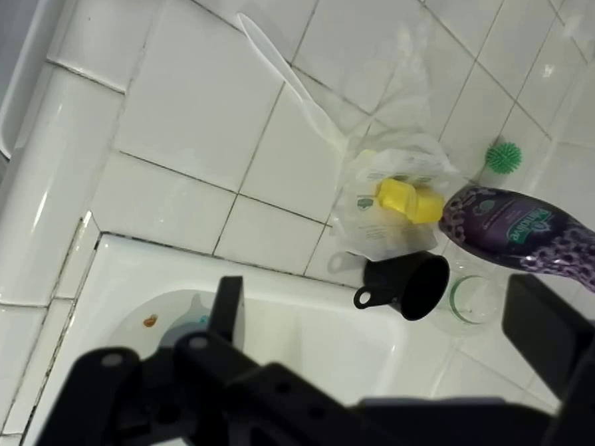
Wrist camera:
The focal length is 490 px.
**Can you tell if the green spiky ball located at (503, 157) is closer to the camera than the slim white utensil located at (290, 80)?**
no

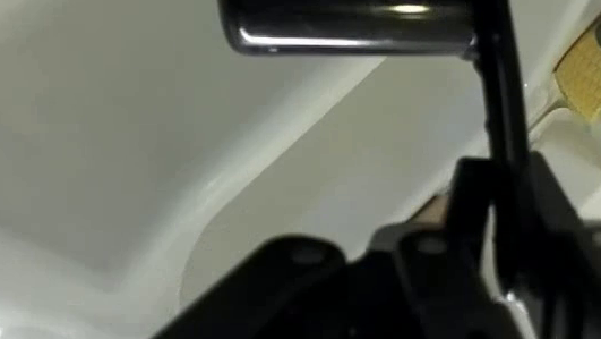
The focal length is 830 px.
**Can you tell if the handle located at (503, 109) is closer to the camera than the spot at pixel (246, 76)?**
yes

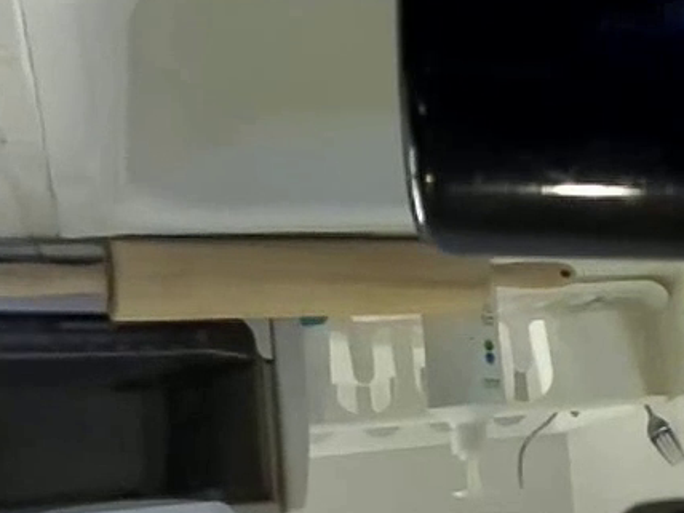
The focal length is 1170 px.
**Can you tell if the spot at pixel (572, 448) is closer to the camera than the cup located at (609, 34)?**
no

